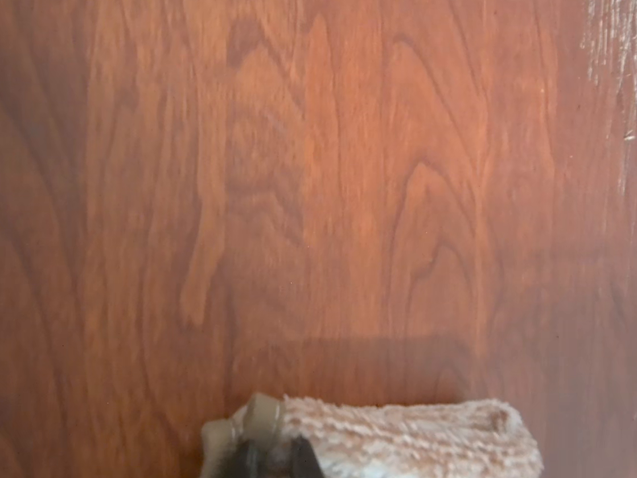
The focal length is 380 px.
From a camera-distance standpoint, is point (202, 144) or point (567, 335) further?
point (567, 335)

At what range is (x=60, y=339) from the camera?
76 mm

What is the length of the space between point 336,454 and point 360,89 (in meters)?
0.099

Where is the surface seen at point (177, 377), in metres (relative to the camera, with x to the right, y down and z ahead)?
(-0.035, 0.032, 0.091)

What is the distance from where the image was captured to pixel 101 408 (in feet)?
0.267

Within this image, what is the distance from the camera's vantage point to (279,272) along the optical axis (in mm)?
108

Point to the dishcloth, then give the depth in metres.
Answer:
(408,474), 0.105 metres

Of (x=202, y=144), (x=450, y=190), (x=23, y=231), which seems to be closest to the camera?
(x=23, y=231)

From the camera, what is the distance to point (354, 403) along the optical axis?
127 millimetres

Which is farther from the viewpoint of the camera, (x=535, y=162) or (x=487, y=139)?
(x=535, y=162)

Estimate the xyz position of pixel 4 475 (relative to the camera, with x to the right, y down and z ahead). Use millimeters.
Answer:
(-63, 44, 71)

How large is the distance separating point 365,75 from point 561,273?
149 millimetres

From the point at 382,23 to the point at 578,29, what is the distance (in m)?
0.143

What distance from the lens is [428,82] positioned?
5.64 inches

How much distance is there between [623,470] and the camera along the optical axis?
0.265 meters

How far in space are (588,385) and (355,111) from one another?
207mm

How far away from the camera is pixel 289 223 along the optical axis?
10.9 cm

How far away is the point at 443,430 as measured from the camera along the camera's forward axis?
12.0cm
